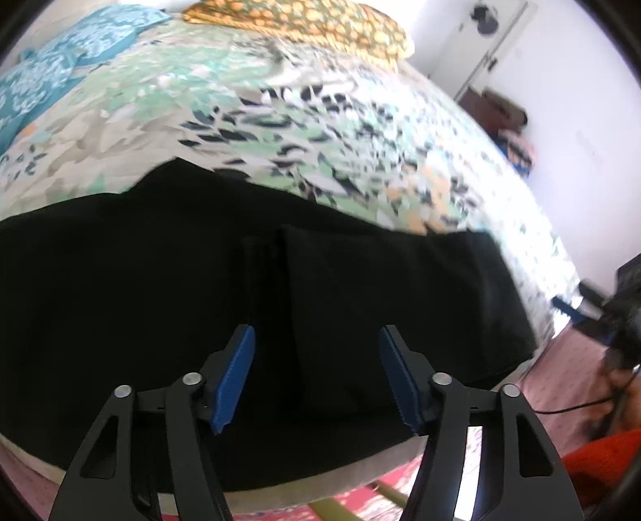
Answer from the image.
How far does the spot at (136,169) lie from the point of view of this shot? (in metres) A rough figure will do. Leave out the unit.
0.20
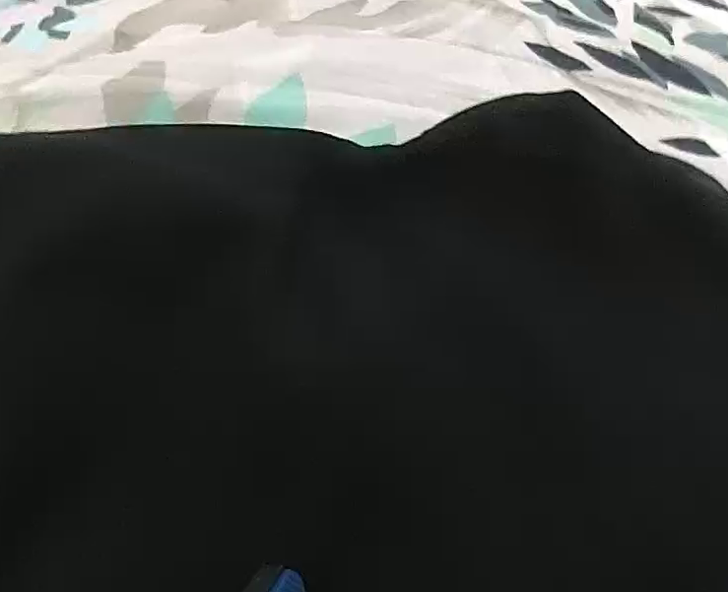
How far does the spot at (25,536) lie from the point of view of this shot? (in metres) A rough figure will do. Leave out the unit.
0.12
